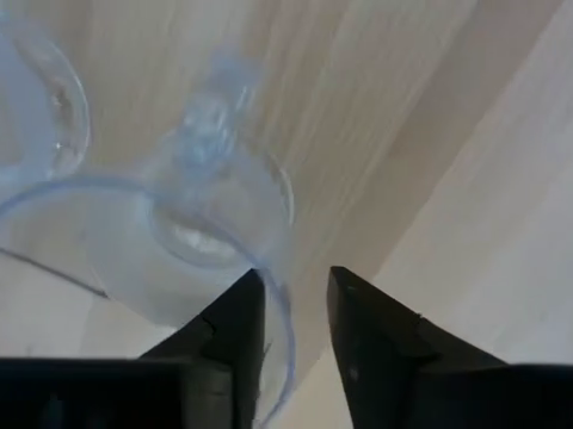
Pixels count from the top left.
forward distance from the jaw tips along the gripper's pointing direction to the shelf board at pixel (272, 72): 4.9cm.
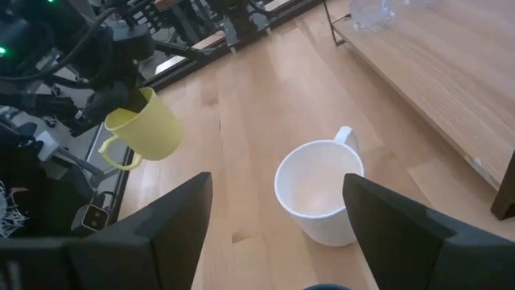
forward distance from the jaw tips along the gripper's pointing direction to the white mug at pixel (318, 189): 17.1cm.
